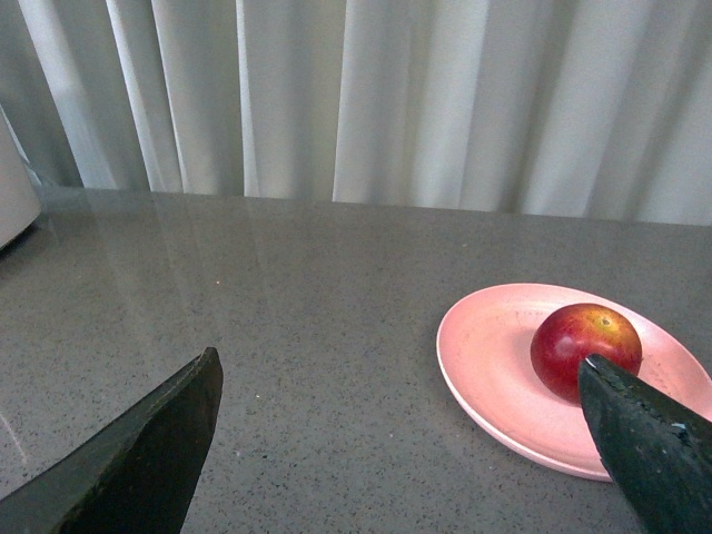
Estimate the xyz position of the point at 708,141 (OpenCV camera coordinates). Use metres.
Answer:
(0.495, -0.185, 0.617)

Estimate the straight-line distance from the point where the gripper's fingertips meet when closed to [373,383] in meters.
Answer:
0.304

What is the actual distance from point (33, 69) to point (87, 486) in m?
0.881

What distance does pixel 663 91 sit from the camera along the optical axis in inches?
23.34

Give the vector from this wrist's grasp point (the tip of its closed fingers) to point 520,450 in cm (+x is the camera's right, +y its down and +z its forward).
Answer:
(10.9, 10.4, 21.2)

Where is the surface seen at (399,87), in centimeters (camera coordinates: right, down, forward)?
(6.4, -26.7, 63.4)

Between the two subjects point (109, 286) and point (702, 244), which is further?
point (702, 244)

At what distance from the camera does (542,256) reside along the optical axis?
1.929ft

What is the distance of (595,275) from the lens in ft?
1.793

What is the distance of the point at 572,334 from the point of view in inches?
13.73

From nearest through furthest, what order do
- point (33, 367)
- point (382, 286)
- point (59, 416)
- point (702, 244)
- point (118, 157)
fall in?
1. point (59, 416)
2. point (33, 367)
3. point (382, 286)
4. point (702, 244)
5. point (118, 157)

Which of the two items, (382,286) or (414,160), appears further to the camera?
(414,160)

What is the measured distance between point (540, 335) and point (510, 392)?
0.183 feet

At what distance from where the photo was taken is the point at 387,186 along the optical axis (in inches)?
28.68

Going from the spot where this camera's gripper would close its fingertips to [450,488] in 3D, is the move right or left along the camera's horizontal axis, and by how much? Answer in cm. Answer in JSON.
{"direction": "right", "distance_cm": 5.8}

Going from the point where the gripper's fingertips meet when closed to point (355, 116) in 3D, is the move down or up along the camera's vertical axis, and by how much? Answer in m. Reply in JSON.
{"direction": "up", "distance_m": 0.251}

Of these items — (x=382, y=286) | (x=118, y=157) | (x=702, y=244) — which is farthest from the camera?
(x=118, y=157)

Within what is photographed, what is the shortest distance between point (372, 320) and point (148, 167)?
520 mm

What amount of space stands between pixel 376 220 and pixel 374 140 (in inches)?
4.80

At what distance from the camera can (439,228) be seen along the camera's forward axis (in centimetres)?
66.6

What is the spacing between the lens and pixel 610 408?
3.47 inches

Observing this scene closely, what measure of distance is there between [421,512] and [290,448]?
10.6cm

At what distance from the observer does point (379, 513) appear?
297 millimetres

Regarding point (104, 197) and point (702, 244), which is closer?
point (702, 244)

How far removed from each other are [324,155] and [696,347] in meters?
0.547

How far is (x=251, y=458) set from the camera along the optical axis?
1.092ft

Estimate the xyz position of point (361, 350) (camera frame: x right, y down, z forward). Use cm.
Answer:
(0.6, 7.5, 43.4)
